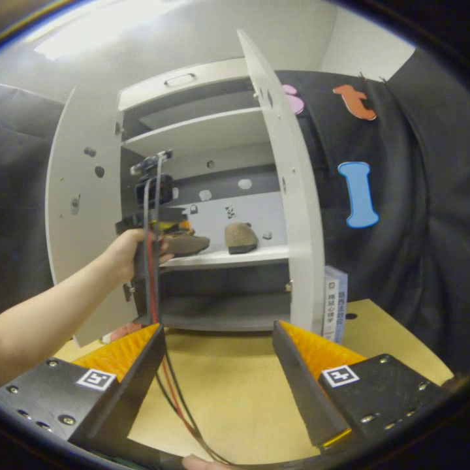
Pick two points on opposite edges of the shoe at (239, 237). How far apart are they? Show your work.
True size ≈ 8.9 cm
Edge pixels: (225, 239), (256, 236)
Size in pixels = sqrt((256 - 225)^2 + (239 - 236)^2) = 31 px
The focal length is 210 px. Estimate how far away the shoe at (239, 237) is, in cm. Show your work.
Depth = focal length * true size / size in pixels = 210 * 8.9 / 31 = 60.3 cm
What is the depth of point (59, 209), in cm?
35.9
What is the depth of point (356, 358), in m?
0.077
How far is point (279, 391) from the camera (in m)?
0.353
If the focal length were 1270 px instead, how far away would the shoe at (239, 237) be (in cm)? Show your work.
Depth = focal length * true size / size in pixels = 1270 * 8.9 / 31 = 364.6 cm
